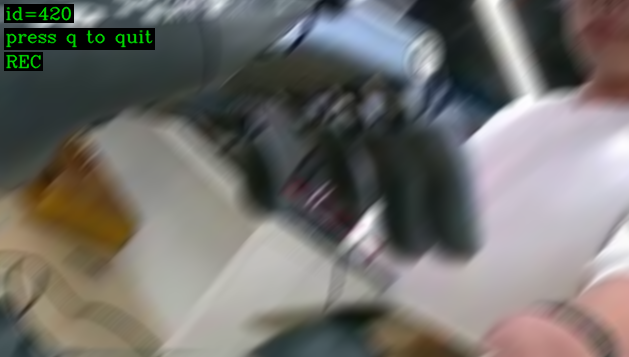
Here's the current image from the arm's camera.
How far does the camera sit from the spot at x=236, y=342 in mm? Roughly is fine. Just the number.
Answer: 584
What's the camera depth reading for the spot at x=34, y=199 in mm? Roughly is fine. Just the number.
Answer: 892
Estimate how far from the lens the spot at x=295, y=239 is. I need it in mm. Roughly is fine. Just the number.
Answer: 578
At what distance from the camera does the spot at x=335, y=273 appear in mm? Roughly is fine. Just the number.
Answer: 629
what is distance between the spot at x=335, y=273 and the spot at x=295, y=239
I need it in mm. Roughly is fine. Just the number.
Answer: 78
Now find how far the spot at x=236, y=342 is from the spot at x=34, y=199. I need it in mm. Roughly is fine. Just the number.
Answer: 475
